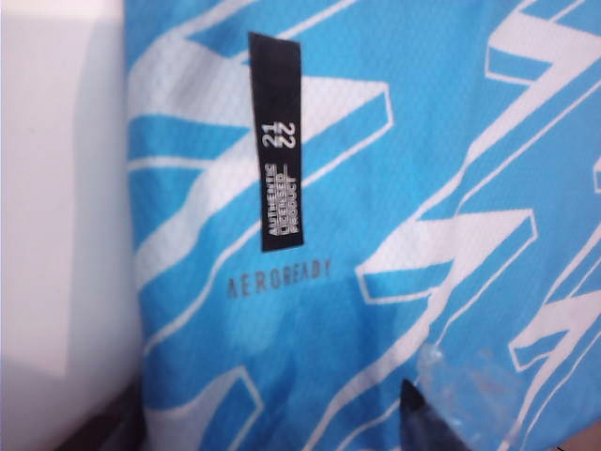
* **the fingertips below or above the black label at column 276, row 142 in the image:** Below
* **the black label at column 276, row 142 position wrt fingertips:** Right 0.1 cm, up 4.7 cm and forward 3.7 cm
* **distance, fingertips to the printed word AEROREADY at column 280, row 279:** 2.9 cm
